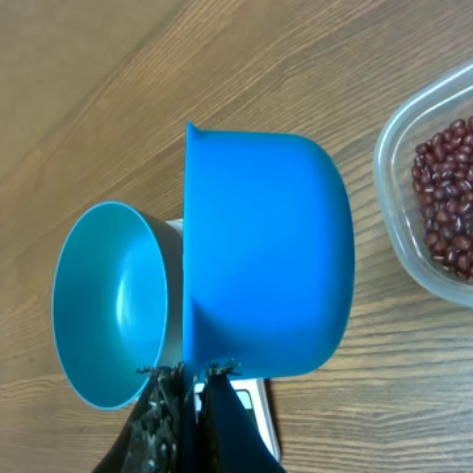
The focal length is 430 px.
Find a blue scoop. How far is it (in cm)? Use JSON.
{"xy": [267, 241], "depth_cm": 9.0}
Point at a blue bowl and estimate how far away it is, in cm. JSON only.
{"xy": [118, 268], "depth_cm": 42.4}
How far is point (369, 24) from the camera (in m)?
0.320
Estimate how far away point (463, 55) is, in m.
0.273
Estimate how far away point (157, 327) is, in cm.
39.6
